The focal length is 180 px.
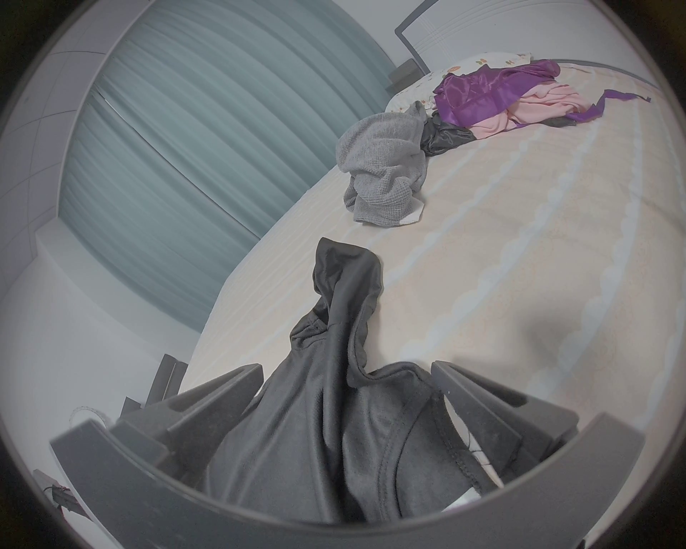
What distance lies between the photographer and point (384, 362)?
5.52 inches

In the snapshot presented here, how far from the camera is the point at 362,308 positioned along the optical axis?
17.7cm

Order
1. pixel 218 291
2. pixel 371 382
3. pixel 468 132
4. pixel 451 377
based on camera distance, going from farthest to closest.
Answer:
pixel 218 291
pixel 468 132
pixel 371 382
pixel 451 377

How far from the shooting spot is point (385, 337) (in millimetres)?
154

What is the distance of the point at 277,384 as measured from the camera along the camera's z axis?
0.199 m

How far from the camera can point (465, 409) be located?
0.058 metres

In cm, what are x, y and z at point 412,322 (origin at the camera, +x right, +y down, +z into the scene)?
(5.8, 3.9, 14.6)

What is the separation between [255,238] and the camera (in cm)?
144.8

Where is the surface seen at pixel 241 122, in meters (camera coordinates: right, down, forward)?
(-0.689, -1.042, 0.939)

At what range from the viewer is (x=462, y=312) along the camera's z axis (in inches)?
4.78

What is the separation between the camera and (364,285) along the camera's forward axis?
0.640ft

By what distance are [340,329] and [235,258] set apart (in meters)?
1.664

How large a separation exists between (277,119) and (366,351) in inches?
57.77

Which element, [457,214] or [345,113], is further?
[345,113]

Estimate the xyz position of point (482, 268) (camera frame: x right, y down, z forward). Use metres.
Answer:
(0.113, -0.005, 0.128)

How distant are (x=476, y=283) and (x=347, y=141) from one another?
30.1cm

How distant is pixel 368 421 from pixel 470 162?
0.330 metres

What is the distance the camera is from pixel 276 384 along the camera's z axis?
200 mm

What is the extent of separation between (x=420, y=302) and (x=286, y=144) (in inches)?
55.28

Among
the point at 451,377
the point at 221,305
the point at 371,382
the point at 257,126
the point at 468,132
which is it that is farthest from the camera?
the point at 257,126

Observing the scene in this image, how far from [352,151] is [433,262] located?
225 mm

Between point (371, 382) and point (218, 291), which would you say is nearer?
point (371, 382)

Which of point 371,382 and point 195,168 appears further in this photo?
point 195,168
